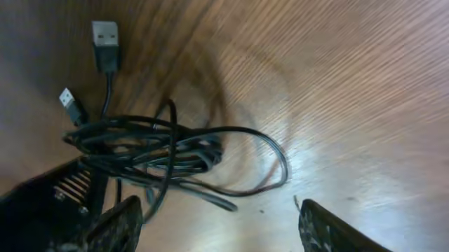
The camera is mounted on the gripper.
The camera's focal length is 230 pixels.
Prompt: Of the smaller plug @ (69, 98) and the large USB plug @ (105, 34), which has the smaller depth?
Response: The large USB plug.

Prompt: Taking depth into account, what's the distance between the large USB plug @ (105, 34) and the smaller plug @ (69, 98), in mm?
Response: 86 millimeters.

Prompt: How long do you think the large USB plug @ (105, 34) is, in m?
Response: 0.03 meters.

